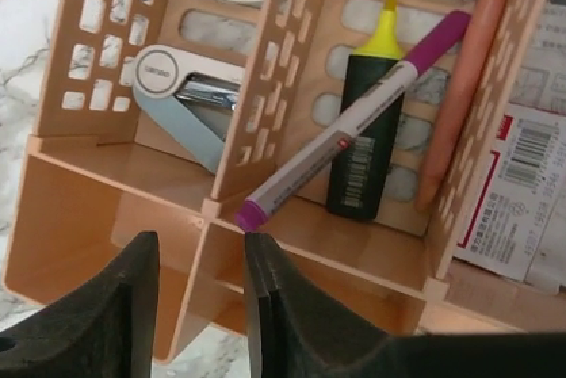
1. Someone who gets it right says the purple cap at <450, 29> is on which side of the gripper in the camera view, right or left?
right
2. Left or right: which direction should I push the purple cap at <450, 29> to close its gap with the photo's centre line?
left
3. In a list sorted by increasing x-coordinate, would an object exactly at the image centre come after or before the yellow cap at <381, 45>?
before
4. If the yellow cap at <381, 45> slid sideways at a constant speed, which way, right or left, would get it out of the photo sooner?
right
